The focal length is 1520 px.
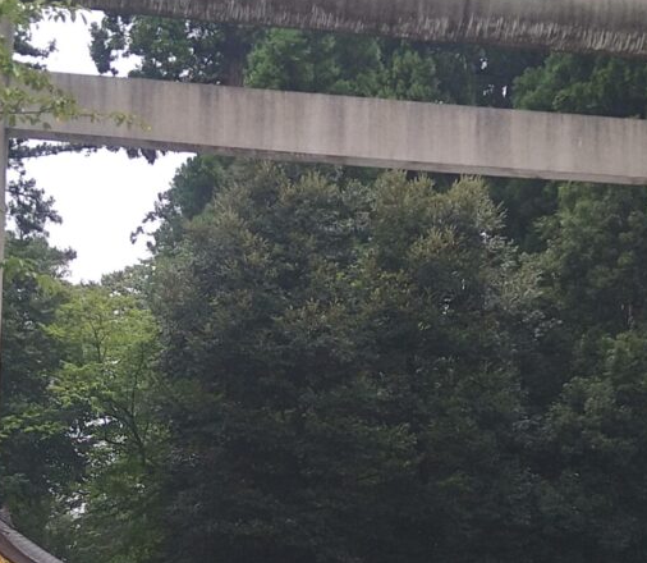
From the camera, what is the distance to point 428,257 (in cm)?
3522

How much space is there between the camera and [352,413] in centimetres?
3379

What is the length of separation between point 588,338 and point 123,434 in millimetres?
14257

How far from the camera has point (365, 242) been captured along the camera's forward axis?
3789cm

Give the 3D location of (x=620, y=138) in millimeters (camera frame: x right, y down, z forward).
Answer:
(2935, -1404, 15117)

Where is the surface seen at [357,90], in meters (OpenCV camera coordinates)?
(0.92, -5.17, 41.66)

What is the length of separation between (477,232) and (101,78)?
22.8 metres

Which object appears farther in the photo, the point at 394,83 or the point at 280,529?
the point at 394,83

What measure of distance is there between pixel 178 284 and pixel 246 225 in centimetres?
212

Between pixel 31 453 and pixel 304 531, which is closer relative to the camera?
pixel 304 531

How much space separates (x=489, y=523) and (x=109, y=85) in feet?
71.3

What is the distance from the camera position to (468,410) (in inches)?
1331

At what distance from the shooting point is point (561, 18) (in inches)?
589

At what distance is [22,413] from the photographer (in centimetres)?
4131

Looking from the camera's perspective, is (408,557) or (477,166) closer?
(477,166)

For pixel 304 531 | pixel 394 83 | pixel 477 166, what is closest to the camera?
pixel 477 166

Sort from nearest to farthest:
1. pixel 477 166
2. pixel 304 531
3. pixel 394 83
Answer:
pixel 477 166 → pixel 304 531 → pixel 394 83

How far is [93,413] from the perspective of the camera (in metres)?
42.6

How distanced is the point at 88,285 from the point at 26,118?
1621 inches

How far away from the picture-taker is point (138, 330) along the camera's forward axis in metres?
45.5

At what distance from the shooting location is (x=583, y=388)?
34.1 metres

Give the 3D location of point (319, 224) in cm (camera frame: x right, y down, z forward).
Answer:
(-11, -135, 3642)

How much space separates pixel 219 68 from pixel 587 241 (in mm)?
15833
